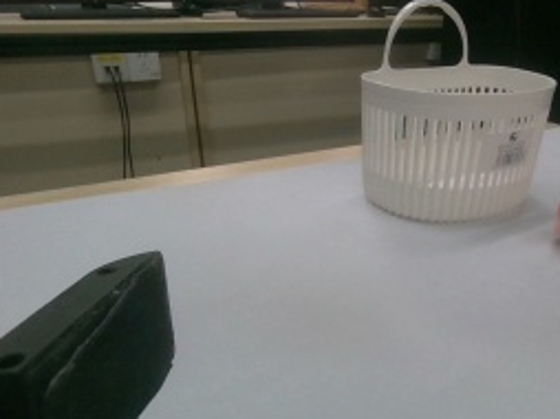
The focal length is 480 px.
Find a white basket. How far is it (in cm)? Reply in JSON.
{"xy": [453, 120], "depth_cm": 32.8}
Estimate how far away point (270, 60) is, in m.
1.483
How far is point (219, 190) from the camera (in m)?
0.419
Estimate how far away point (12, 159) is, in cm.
125.5
